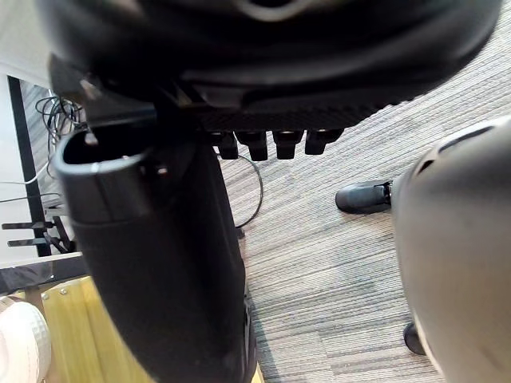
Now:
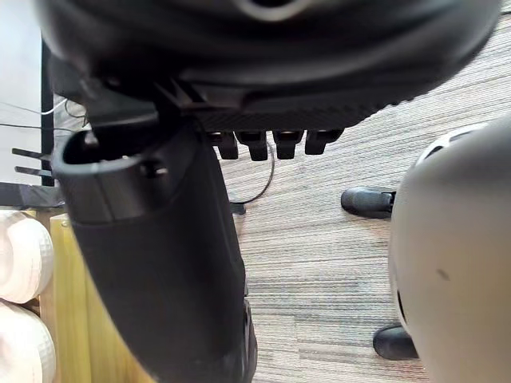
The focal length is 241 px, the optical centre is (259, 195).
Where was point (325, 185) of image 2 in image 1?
[317, 191]
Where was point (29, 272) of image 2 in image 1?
[27, 359]
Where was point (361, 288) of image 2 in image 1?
[378, 287]
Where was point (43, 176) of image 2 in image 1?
[38, 245]
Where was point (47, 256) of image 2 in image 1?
[42, 338]
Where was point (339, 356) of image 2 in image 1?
[374, 363]
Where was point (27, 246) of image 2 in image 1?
[20, 333]
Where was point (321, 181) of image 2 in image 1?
[312, 188]
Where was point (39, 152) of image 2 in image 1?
[30, 221]
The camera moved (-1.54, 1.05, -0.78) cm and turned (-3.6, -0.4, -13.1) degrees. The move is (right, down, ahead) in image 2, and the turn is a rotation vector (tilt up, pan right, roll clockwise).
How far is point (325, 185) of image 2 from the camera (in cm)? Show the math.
In image 1: (317, 191)
Lens distortion: small
Corrected for the turn = (317, 191) rotated by (3.6, 0.4, 13.1) degrees = (320, 189)
Disparity in x = 320 - 325 = -5 px, too small to triangulate
Depth ≈ 58.9 cm
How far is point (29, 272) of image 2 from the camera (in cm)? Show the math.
In image 1: (27, 359)
Lens distortion: too large to triangulate
Depth ≈ 22.1 cm
